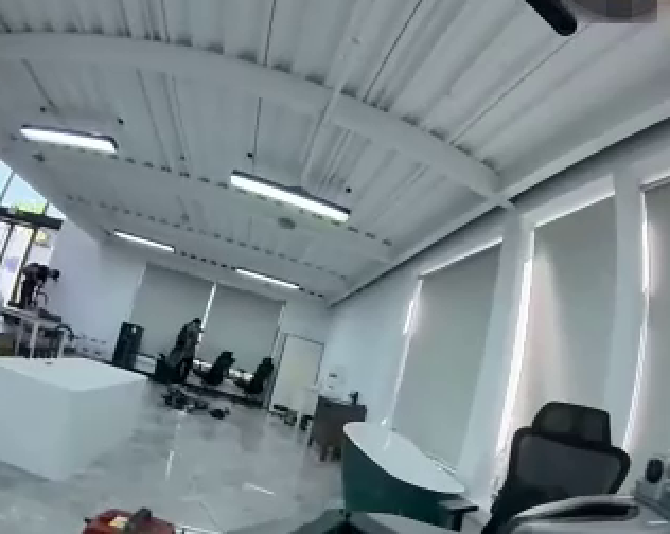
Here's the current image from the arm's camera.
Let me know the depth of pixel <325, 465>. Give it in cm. Around 321.5 cm.
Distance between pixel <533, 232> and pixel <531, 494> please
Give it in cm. The distance is about 203.7 cm.
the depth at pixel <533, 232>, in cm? I'd say 240.1 cm.
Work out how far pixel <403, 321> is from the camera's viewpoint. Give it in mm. 3923 mm, roughly.
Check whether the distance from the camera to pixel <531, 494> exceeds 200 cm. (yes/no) No.
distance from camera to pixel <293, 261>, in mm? Roughly 5229 mm.
